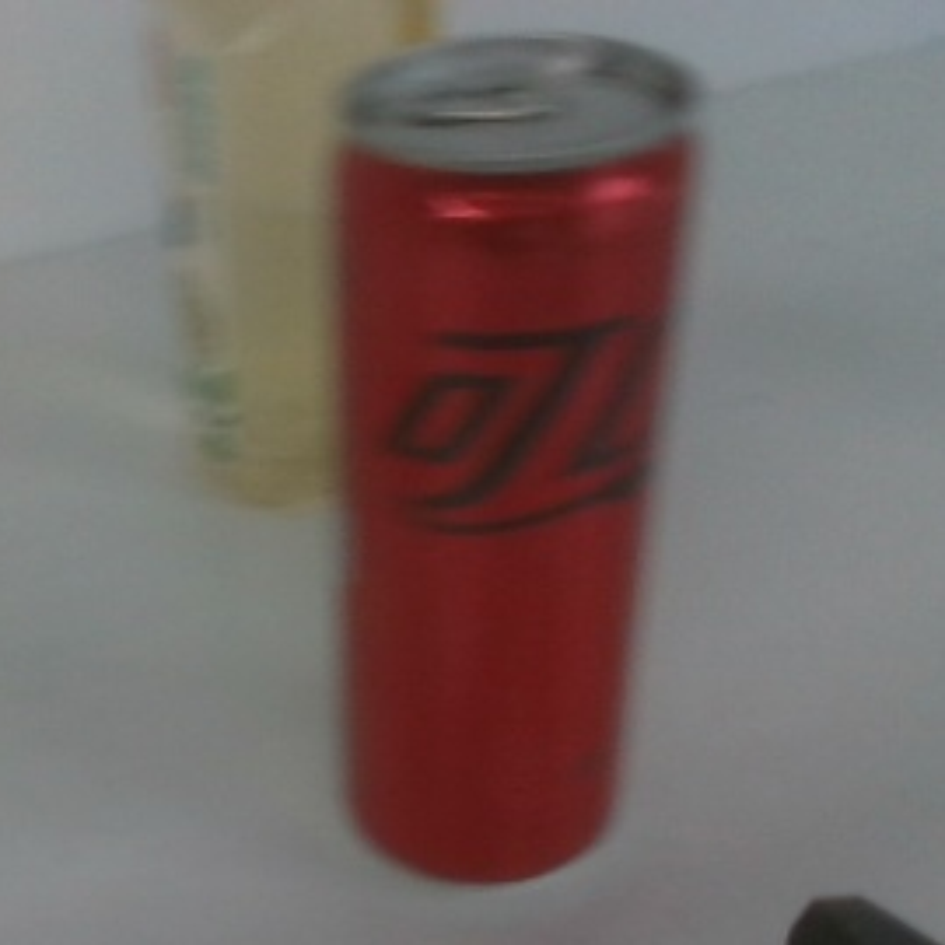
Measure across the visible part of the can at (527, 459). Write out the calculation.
Physical span: about 4.9 cm
Opposite edges: (346, 451), (654, 465)
Apparent span = sqrt((654 - 346)^2 + (465 - 451)^2) = 308 px
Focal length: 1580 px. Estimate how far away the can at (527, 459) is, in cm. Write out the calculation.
Distance = focal length * physical span / apparent span = 1580 * 4.9 / 308 = 25.1 cm
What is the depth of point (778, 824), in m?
0.321
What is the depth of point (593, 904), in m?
0.307
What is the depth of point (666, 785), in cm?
33.2
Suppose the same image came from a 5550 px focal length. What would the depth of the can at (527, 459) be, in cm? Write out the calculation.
Distance = focal length * physical span / apparent span = 5550 * 4.9 / 308 = 88.3 cm
